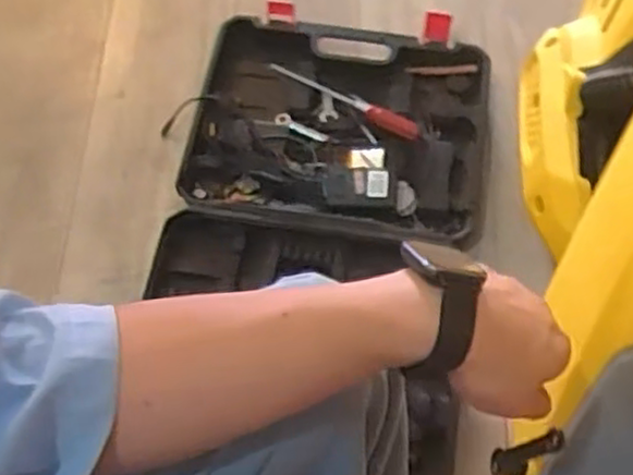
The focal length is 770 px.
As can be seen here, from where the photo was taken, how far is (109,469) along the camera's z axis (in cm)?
41.6

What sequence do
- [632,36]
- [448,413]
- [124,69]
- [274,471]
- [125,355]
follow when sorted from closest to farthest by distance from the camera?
[125,355] < [274,471] < [632,36] < [448,413] < [124,69]

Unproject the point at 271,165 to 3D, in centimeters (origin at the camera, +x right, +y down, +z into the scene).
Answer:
(-6.3, -10.2, 109.6)

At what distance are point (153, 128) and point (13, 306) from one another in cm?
75.9

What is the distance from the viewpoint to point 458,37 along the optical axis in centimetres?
119.8

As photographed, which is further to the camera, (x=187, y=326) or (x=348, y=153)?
(x=348, y=153)

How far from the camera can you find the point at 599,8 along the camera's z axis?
888 millimetres

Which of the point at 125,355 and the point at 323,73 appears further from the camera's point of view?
the point at 323,73

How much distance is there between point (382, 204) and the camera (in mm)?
1059

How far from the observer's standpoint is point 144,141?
3.763ft

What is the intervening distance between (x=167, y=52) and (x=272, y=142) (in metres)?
0.23

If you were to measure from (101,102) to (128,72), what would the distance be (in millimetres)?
61

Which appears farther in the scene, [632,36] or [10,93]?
[10,93]

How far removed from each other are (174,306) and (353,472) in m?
0.16

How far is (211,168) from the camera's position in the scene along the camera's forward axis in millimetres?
1087

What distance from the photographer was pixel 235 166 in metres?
1.09

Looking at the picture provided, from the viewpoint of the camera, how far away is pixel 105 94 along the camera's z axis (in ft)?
3.89

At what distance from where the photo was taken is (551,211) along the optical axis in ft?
2.64

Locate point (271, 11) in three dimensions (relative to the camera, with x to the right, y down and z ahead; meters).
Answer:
(-0.067, -0.339, 1.164)

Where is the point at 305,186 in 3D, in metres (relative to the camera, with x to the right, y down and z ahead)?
(-0.015, -0.071, 1.086)

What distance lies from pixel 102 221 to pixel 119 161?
0.09m

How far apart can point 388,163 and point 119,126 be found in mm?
412

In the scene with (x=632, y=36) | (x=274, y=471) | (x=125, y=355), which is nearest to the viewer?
(x=125, y=355)
